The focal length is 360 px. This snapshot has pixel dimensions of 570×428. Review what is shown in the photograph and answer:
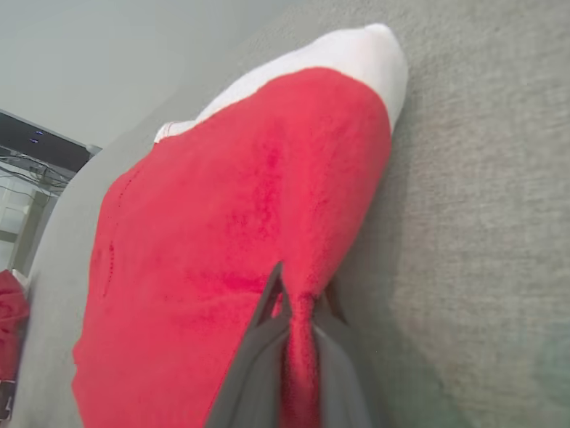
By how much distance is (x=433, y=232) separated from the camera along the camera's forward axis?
0.10 m

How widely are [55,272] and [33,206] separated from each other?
8.763 ft

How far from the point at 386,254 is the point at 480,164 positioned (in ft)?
0.12

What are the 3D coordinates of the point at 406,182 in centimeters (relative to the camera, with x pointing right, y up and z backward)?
(4.0, 1.0, -11.6)

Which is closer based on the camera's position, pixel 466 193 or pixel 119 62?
pixel 466 193

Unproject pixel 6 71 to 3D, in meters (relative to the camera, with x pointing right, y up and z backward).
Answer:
(-0.640, 0.328, -0.849)

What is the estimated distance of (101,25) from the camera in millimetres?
681

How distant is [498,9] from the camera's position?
0.389 ft

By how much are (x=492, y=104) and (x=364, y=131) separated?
0.04 m

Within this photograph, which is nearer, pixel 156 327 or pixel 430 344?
pixel 430 344

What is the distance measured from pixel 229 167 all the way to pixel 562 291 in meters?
0.10

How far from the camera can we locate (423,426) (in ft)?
0.28

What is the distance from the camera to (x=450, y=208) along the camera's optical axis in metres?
0.10

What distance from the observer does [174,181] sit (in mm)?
147

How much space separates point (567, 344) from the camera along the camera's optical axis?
0.235ft

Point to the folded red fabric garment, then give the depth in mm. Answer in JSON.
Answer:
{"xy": [237, 221], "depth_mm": 116}

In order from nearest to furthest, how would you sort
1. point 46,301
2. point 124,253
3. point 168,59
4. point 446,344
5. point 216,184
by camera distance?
point 446,344
point 216,184
point 124,253
point 46,301
point 168,59

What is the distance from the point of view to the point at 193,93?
30.5cm
